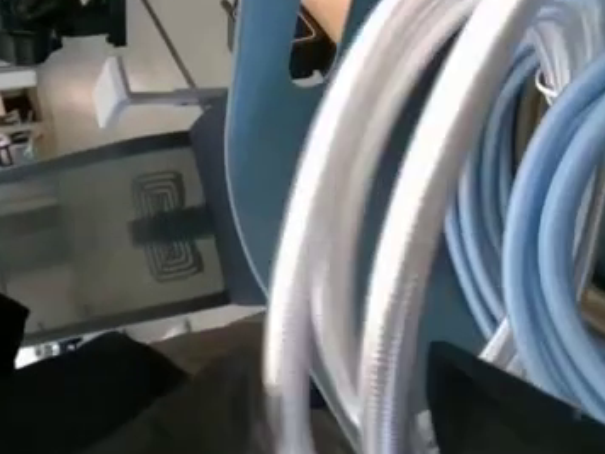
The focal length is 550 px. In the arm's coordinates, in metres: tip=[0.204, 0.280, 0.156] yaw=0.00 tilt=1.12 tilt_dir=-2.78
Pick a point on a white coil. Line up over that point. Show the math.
White coil: pixel (327, 284)
Where the gripper would land: (337, 363)
Error right in the image ≈ -0.007 m
Error up in the image ≈ 0.016 m
Image right, in the arm's axes = (cos(yaw), sin(yaw)) = (cos(0.00), sin(0.00)) = (1.000, 0.000)
Image up, in the arm's axes = (-sin(yaw), cos(yaw)) = (0.000, 1.000)
Move = error right * image right + error up * image up = -0.007 * (1.000, 0.000) + 0.016 * (0.000, 1.000) = (-0.007, 0.016) m
Target = tip + move = (0.204, 0.280) + (-0.007, 0.016) = (0.197, 0.296) m
Length of the move = sqrt((-0.007)^2 + 0.016^2) = 0.017 m
Lined up before the move (within 0.02 m)? 0.017 < 0.02, so yes
